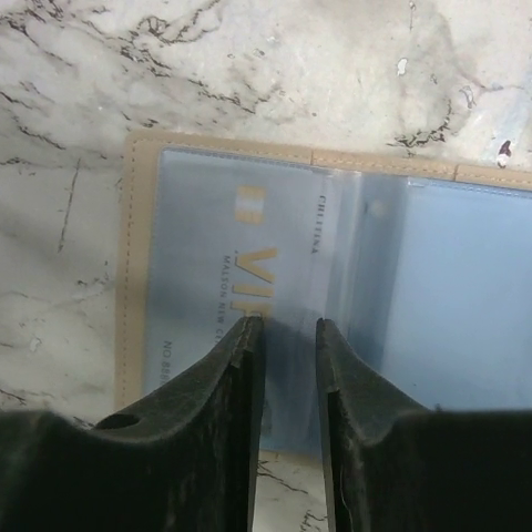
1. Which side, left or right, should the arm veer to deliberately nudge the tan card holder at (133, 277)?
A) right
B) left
B)
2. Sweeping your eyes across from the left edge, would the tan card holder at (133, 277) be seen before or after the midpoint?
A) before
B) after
A)
